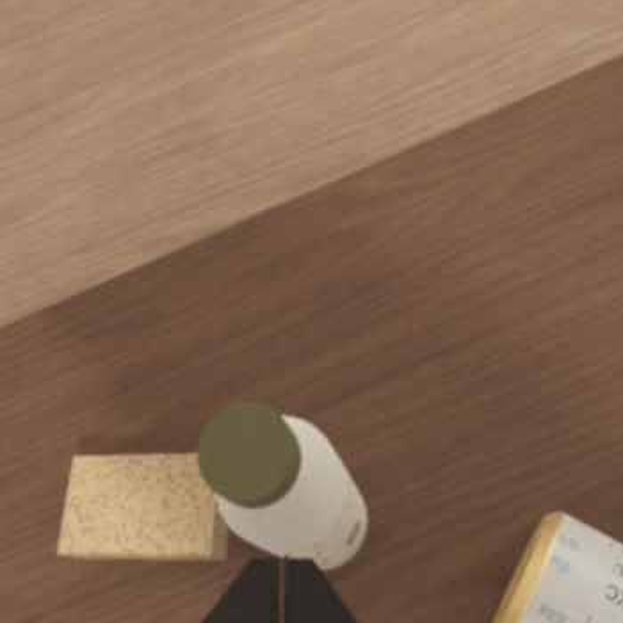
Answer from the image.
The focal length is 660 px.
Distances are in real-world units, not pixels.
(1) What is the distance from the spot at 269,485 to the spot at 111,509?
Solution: Approx. 16 centimeters
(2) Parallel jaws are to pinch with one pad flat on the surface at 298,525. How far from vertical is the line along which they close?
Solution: Approx. 70°
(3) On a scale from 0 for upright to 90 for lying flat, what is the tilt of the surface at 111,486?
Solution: Approx. 90°
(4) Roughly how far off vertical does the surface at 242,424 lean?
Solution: Approx. 90°
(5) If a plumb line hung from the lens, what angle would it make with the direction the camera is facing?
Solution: Approx. 27°
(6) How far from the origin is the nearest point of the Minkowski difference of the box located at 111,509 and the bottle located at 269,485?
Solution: Approx. 2 centimeters
